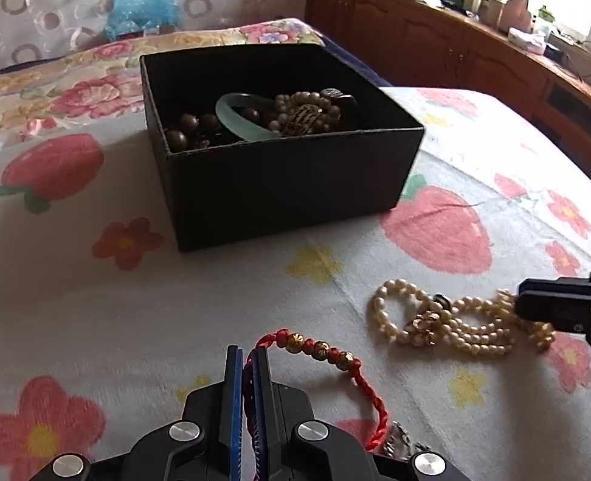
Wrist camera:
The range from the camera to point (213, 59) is 225 mm.
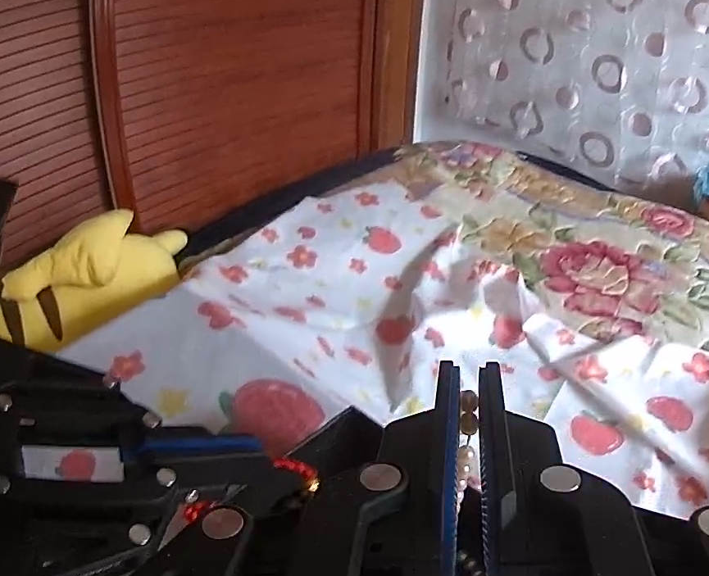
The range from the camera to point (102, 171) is 874 mm.
